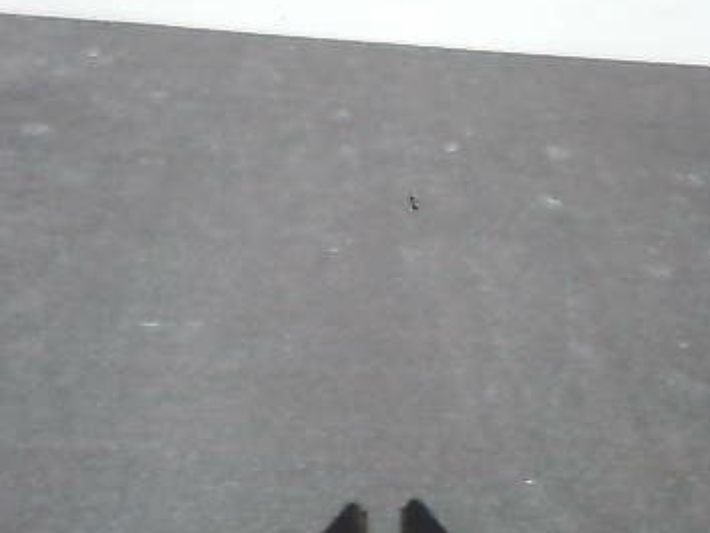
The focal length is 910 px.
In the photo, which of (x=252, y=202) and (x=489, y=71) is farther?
(x=489, y=71)

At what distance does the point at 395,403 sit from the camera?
0.33 m

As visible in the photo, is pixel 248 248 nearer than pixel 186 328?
No

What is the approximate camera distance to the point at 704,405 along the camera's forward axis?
13.55 inches

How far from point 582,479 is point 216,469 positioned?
0.12m

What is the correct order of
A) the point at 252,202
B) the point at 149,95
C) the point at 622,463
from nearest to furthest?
the point at 622,463 → the point at 252,202 → the point at 149,95

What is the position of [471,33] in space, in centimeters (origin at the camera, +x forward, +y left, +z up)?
(71.9, -9.1, 18.1)

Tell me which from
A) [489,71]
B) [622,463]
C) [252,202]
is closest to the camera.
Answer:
[622,463]

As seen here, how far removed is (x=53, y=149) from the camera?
503 millimetres

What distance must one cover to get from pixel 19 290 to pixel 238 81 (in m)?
0.28

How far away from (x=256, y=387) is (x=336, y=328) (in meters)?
0.05

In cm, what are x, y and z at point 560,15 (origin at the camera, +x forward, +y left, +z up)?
(71.2, -15.9, 19.4)

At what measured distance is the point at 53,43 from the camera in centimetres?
65.6

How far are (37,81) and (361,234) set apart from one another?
26.9 cm

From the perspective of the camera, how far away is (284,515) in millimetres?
281

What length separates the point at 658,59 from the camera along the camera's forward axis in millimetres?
731

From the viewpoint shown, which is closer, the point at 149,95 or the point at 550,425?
the point at 550,425

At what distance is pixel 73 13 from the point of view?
70.8 cm

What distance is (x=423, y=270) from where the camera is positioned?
420 millimetres

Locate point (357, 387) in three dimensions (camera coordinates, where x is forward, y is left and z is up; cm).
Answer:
(34.0, -0.1, -4.5)

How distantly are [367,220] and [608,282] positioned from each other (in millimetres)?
122

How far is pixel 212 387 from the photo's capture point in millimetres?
334

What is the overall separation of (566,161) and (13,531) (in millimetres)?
382
